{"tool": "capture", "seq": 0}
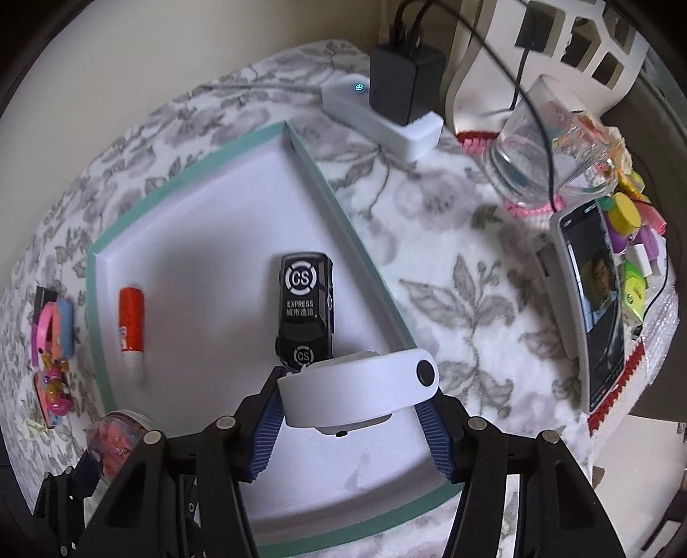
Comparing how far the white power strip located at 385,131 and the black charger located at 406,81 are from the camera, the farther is the white power strip.
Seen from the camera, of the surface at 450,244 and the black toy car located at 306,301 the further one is the surface at 450,244.
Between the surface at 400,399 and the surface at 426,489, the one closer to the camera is the surface at 400,399.
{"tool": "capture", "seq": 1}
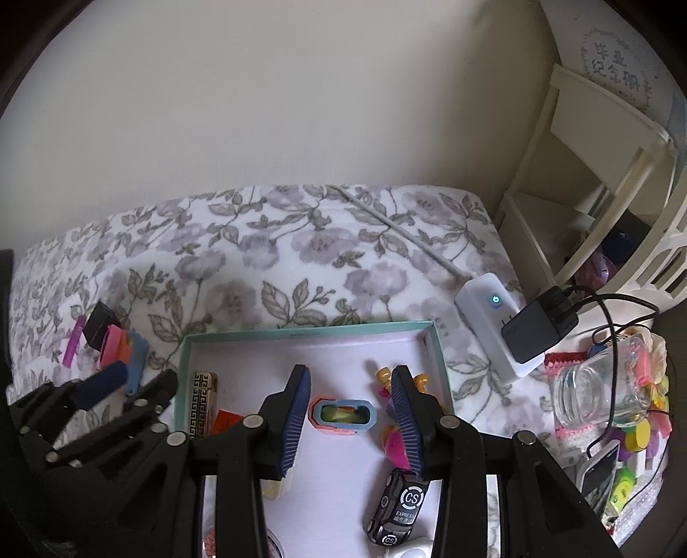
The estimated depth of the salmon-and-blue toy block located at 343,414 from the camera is 15.1 centimetres.
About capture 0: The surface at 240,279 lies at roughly 17.6 centimetres from the camera.
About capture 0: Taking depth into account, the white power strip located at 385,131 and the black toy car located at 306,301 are 15.6 centimetres apart.
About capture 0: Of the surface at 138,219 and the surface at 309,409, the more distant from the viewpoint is the surface at 138,219.
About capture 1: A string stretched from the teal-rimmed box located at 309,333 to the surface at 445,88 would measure 37.1 centimetres.
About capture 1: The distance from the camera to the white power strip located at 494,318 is 23.4 centimetres.
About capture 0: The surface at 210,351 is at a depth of 16.5 centimetres.
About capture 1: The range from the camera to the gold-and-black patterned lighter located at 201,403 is 19.4 centimetres.
